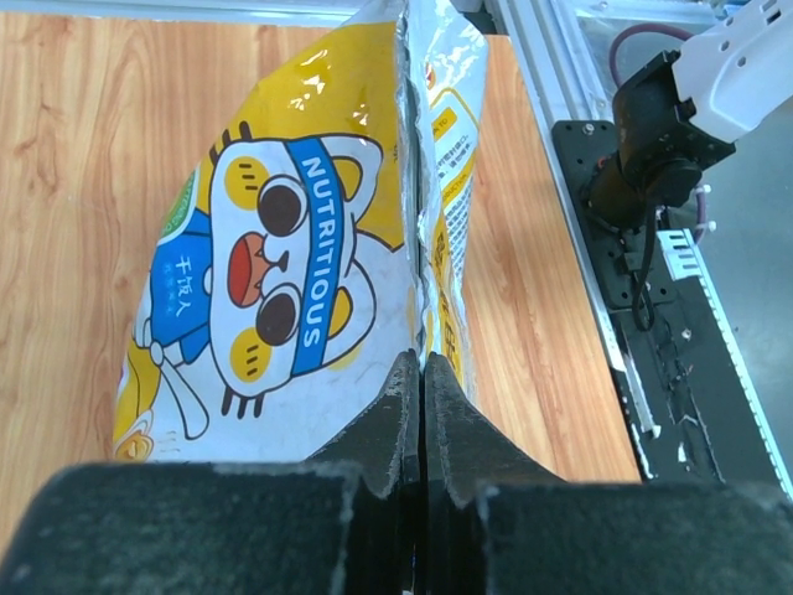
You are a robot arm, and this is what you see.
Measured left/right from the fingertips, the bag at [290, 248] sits 2.3 in left.
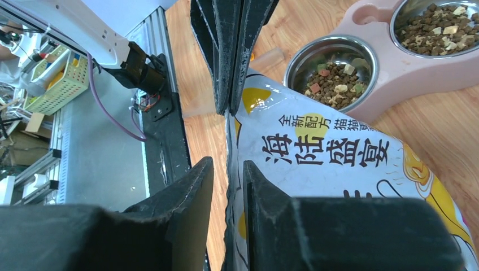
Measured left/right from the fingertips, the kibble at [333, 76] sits 6.2 in right.
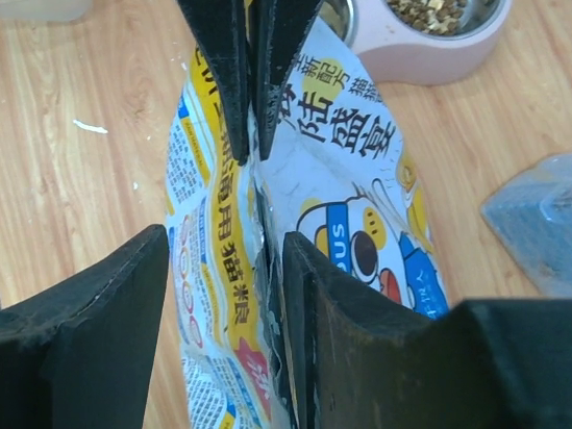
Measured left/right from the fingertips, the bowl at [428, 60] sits 7.0 in right.
